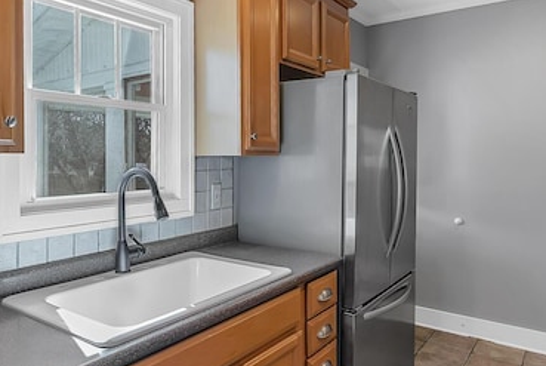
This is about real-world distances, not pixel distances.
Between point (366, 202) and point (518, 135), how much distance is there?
1741 millimetres

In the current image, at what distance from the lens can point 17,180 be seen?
1.46 meters

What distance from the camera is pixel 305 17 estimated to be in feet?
7.79

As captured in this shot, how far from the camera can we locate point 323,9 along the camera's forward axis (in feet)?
8.28

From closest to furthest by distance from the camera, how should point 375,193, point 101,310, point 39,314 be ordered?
point 39,314
point 101,310
point 375,193

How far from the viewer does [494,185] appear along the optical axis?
10.7 ft

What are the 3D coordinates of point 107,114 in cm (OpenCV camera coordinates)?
(-70, -29, 185)

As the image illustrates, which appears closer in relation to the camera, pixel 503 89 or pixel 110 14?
pixel 110 14

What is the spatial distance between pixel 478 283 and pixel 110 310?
2.71m

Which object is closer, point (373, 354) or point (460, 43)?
point (373, 354)

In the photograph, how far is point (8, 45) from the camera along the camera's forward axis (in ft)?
3.54

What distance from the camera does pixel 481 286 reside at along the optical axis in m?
3.34

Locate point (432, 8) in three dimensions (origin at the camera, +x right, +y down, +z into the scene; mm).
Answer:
(1211, -1332, 3427)

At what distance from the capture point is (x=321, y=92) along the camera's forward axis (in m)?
2.07

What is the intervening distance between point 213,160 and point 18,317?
122 centimetres

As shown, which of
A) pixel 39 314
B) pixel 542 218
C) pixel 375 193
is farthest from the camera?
pixel 542 218

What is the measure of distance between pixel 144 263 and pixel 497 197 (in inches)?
100

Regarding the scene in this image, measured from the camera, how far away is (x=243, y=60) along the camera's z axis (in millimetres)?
1967

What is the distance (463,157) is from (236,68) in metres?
2.13

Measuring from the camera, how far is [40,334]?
1.15m

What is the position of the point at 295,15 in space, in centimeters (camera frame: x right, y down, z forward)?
(11, -86, 229)

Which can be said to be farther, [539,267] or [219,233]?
[539,267]

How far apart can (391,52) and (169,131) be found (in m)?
2.30
